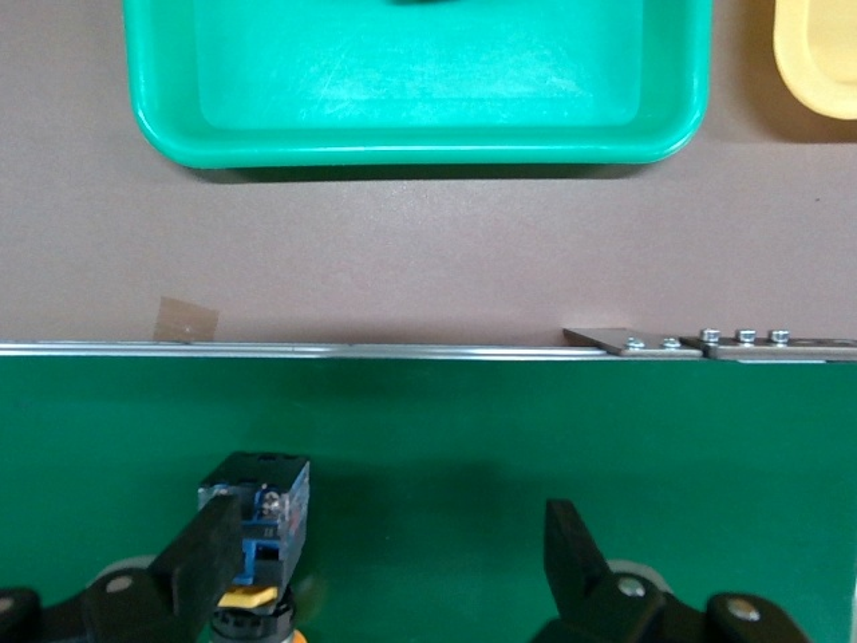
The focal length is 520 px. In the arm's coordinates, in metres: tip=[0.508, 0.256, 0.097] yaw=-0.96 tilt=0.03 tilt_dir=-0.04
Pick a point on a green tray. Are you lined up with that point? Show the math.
Green tray: pixel (260, 81)
Going straight down, the gripper lands at: (400, 473)
Offset right in the image ~ -0.066 m
Offset up in the image ~ 0.168 m
Image right, in the arm's axes = (cos(yaw), sin(yaw)) = (cos(-0.96), sin(-0.96)) = (0.574, -0.819)
Image up, in the arm's axes = (-sin(yaw), cos(yaw)) = (0.819, 0.574)
Move = offset right * image right + offset up * image up = -0.066 * (0.574, -0.819) + 0.168 * (0.819, 0.574) = (0.100, 0.150) m
New position = tip + move = (0.508, 0.256) + (0.100, 0.150) = (0.608, 0.406) m
Length of the move = sqrt(0.100**2 + 0.150**2) = 0.180 m
Lined up (within 0.02 m)? 0.180 >= 0.02, so no
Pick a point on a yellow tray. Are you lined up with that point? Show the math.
Yellow tray: pixel (822, 43)
Going straight down, the gripper lands at: (400, 473)
Offset right in the image ~ 0.204 m
Offset up in the image ~ 0.183 m
Image right, in the arm's axes = (cos(yaw), sin(yaw)) = (cos(-0.96), sin(-0.96)) = (0.574, -0.819)
Image up, in the arm's axes = (-sin(yaw), cos(yaw)) = (0.819, 0.574)
Move = offset right * image right + offset up * image up = 0.204 * (0.574, -0.819) + 0.183 * (0.819, 0.574) = (0.267, -0.062) m
New position = tip + move = (0.508, 0.256) + (0.267, -0.062) = (0.775, 0.194) m
Length of the move = sqrt(0.267**2 + (-0.062)**2) = 0.274 m
Lined up (within 0.02 m)? 0.274 >= 0.02, so no
